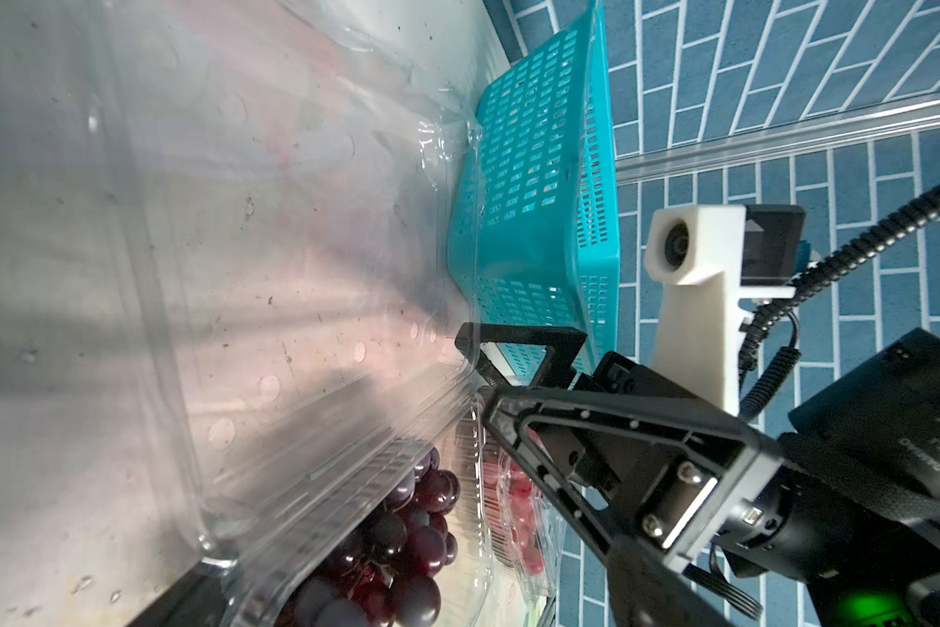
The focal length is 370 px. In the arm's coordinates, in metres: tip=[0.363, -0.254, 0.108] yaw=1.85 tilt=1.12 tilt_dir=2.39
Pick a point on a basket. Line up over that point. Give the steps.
Basket: at (545, 227)
Spot straight below the gripper: (211, 476)
Gap right in the picture ≈ 0.151 m
Gap up in the picture ≈ 0.111 m
Picture right, in the arm's axes = (cos(yaw), sin(yaw)) = (cos(1.85), sin(1.85)) = (-0.276, 0.961)
Picture up, in the arm's axes = (-sin(yaw), cos(yaw)) = (-0.961, -0.276)
Move = gap right * picture right + gap up * picture up = 0.151 * (-0.276, 0.961) + 0.111 * (-0.961, -0.276) = (-0.148, 0.114) m
Target = tip + move = (0.363, -0.254) + (-0.148, 0.114) = (0.215, -0.140) m
Length of the move = sqrt((-0.148)^2 + 0.114^2) = 0.187 m
Lined up already (within 0.02 m)? 0.187 >= 0.02, so no
